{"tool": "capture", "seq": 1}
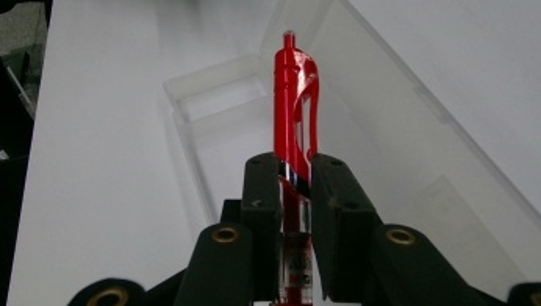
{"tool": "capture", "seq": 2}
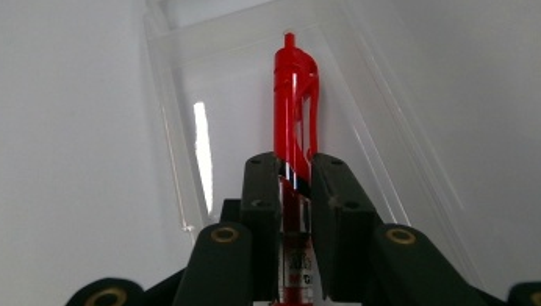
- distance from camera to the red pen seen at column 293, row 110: 9.9 cm
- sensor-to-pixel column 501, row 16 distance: 14.1 cm
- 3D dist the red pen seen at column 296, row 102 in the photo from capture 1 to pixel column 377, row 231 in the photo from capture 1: 4.7 cm
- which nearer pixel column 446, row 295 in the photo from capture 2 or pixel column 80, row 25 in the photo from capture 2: pixel column 446, row 295 in the photo from capture 2
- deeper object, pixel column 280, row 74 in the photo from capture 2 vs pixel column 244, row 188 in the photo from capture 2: pixel column 280, row 74 in the photo from capture 2
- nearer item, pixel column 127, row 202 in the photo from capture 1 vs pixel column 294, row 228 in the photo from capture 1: pixel column 294, row 228 in the photo from capture 1
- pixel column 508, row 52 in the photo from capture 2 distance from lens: 13.4 cm
